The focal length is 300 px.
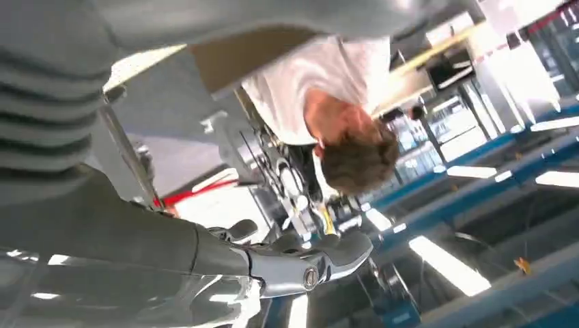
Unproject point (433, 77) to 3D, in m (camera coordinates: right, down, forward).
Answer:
(1.388, -0.854, 2.834)

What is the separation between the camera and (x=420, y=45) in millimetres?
2494

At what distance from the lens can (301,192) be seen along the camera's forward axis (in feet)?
6.738

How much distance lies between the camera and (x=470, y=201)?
12.214ft

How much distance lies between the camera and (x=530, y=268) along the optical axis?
2052mm

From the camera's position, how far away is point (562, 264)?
196.6cm

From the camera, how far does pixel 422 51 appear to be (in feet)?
8.159

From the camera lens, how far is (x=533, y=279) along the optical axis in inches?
78.34

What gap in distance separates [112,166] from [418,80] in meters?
2.611

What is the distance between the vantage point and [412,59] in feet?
8.225

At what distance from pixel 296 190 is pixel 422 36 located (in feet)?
5.650

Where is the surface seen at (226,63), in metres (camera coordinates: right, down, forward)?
(-0.066, -0.106, 0.305)

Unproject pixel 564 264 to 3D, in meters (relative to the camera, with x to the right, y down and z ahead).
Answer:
(1.838, 0.657, 1.964)

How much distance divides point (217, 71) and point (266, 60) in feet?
0.174

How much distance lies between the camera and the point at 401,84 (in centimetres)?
278.5
